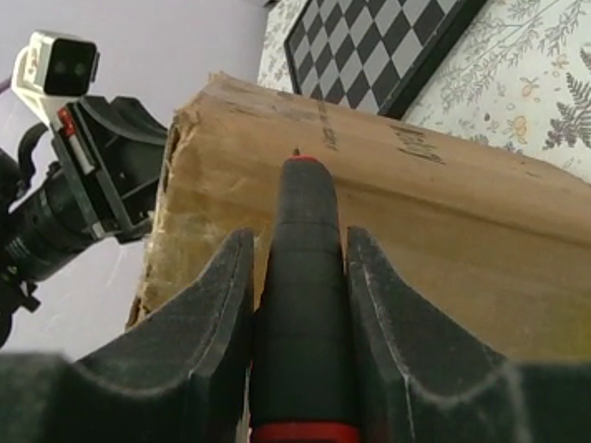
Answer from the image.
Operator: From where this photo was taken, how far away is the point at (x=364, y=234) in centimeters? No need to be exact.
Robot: 14
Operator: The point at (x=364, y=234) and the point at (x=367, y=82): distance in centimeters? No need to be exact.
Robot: 51
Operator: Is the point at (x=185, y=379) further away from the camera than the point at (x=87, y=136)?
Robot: nope
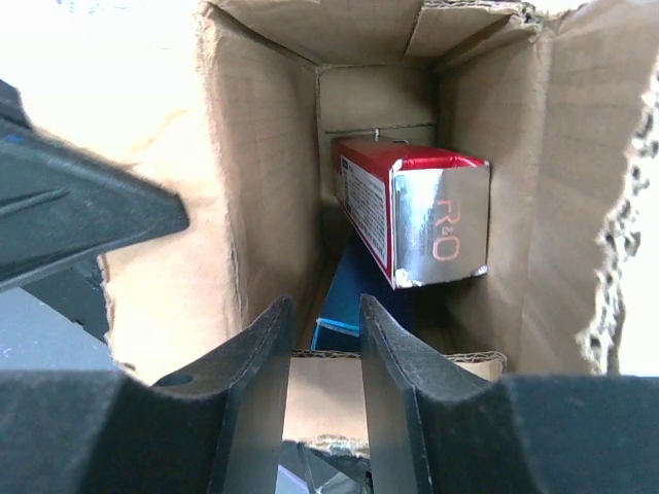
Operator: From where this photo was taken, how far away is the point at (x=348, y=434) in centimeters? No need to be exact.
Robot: 16
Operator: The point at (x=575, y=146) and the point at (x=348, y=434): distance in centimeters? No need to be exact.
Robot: 13
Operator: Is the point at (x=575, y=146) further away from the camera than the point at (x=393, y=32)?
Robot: nope
